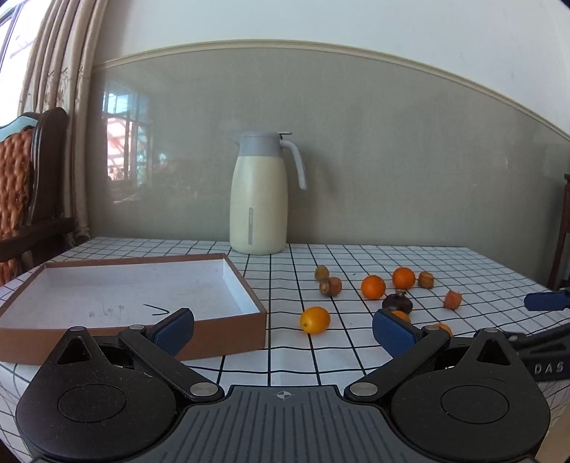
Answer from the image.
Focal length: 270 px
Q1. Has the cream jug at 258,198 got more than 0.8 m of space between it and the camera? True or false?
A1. false

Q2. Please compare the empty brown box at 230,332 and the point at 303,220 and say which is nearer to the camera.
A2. empty brown box at 230,332

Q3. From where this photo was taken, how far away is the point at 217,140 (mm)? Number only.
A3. 704

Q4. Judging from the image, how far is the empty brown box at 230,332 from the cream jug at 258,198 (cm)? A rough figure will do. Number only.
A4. 37

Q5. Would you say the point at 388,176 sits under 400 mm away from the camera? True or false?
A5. false

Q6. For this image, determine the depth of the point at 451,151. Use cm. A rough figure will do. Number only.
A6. 73

